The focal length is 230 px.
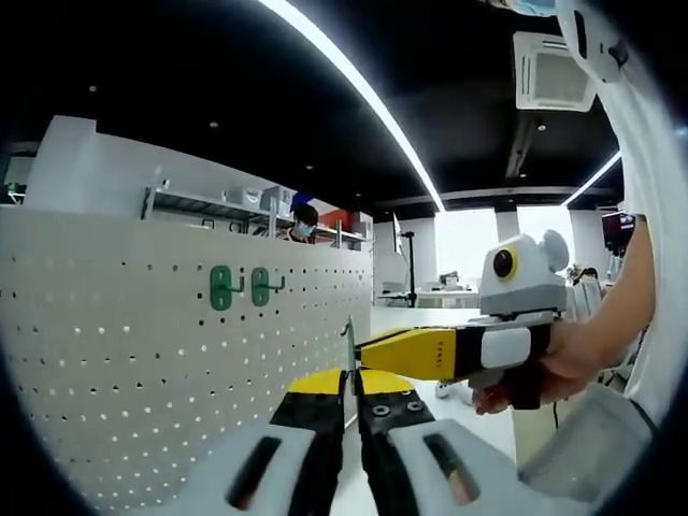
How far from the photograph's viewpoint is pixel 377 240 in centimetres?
544.0

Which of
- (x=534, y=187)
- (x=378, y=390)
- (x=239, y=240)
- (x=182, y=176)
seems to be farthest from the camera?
(x=534, y=187)

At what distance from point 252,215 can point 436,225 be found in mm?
4350

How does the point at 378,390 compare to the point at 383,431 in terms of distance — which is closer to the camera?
the point at 383,431

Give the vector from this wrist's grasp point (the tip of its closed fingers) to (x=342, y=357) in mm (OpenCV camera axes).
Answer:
(-6, 122, 267)

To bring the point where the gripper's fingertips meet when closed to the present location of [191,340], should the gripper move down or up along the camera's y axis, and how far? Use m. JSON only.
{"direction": "down", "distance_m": 0.022}

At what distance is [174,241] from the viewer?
159 mm

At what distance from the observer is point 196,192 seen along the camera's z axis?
2.226 metres

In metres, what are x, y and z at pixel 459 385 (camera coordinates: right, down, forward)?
(0.280, 0.304, 0.456)

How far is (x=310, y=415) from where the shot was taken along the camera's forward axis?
0.070 m

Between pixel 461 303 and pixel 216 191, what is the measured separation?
12.959ft

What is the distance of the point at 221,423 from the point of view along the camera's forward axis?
0.576 feet

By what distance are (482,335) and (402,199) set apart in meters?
5.265

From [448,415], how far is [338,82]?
2.591m

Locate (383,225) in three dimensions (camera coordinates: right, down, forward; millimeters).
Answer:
(882, -919, 5446)

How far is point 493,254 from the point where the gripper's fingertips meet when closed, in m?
0.147

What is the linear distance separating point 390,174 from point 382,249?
1947 millimetres

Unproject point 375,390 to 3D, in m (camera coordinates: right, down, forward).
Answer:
(0.013, 0.056, 0.088)

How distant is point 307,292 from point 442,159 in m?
3.943

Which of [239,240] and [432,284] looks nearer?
[239,240]

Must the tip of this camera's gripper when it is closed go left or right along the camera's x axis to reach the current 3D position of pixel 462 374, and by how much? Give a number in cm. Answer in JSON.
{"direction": "right", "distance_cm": 6.4}

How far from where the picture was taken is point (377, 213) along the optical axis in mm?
5522

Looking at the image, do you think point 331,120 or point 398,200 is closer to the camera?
point 331,120

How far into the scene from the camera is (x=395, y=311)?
6.086 ft

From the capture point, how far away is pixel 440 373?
0.323ft

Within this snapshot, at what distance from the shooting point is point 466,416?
1.224 feet

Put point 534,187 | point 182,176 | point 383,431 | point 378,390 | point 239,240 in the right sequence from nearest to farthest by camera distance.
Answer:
point 383,431
point 378,390
point 239,240
point 182,176
point 534,187
